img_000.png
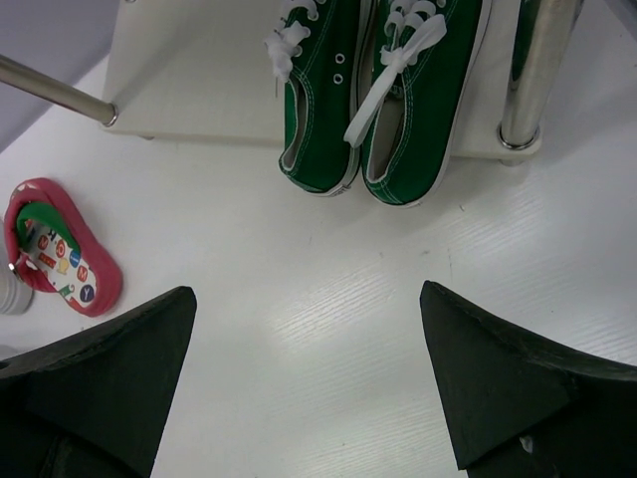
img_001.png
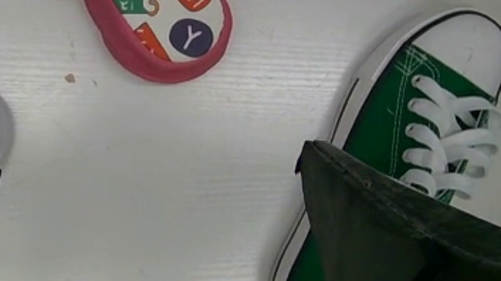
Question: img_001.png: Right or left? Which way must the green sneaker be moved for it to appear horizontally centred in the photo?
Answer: Left

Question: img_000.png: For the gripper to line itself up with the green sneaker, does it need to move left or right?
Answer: Right

